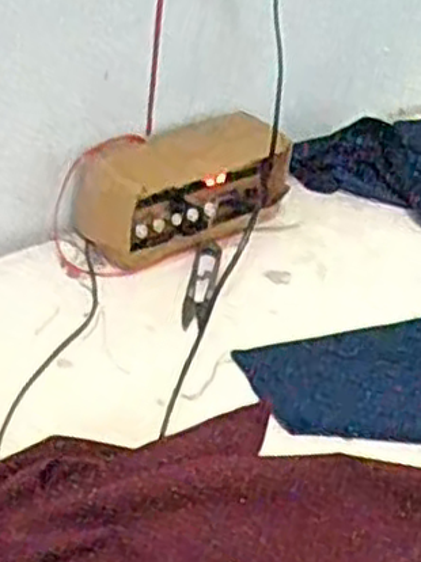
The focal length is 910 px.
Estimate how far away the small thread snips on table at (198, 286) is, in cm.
73.8
